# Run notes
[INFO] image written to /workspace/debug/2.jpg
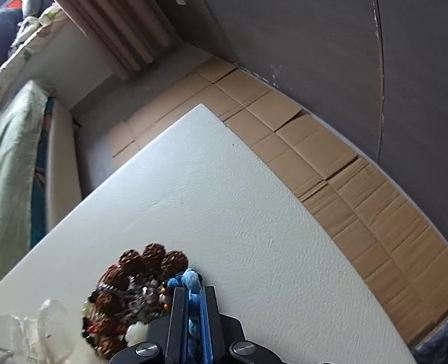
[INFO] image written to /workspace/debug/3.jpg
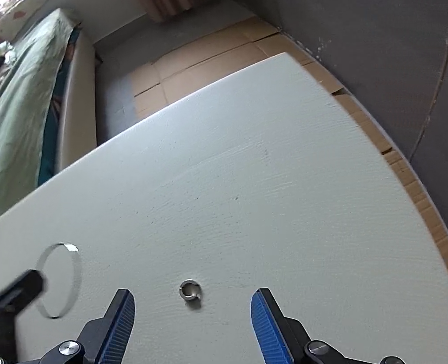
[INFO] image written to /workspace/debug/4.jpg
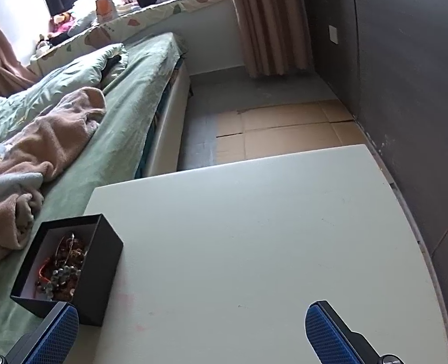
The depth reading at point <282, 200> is 32 centimetres.
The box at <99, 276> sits 25 centimetres from the camera.
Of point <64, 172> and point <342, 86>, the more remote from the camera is point <342, 86>.
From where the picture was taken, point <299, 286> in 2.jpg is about 15 centimetres away.
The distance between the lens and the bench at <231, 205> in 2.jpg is 20 centimetres.
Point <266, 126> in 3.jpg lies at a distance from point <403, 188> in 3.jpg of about 11 centimetres.
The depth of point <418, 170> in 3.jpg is 56 centimetres.
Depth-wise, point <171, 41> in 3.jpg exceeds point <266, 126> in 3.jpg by 102 centimetres.
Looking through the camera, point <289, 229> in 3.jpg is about 16 centimetres away.
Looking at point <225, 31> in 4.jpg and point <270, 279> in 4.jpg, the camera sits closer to point <270, 279> in 4.jpg.
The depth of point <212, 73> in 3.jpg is 98 centimetres.
